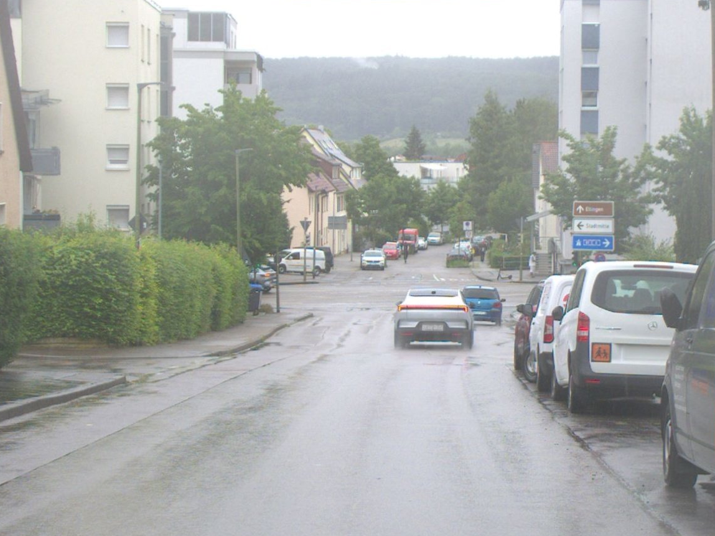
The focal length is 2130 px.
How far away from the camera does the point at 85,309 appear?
154ft

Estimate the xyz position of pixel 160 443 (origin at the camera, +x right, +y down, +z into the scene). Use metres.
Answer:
(-1.86, 1.65, 20.13)

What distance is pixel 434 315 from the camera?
52858 millimetres

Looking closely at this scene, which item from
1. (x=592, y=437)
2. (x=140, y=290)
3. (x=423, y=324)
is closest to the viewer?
(x=592, y=437)

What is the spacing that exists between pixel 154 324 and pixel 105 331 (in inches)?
90.2

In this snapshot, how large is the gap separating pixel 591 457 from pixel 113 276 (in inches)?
900

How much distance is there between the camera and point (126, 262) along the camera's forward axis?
47.5m

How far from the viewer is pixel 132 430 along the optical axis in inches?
893

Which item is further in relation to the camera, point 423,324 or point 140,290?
point 423,324

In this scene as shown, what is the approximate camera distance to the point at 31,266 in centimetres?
3197

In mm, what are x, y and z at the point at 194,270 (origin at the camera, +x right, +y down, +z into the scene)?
(-4093, 64, 53579)

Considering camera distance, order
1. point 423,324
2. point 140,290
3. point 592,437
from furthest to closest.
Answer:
point 423,324 > point 140,290 > point 592,437

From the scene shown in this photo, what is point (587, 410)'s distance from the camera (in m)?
26.9

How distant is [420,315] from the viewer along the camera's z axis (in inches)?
2088

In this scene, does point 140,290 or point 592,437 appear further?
point 140,290

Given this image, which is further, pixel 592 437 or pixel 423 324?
pixel 423 324

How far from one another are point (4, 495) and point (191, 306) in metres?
38.2

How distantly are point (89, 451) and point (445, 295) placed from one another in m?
34.2

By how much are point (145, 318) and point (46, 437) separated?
2716cm

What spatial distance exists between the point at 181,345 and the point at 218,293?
7446 mm

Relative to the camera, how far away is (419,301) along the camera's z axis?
53.2m

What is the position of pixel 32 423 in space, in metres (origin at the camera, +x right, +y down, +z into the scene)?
(-3.65, 1.73, 23.87)

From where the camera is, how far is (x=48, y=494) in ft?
50.8
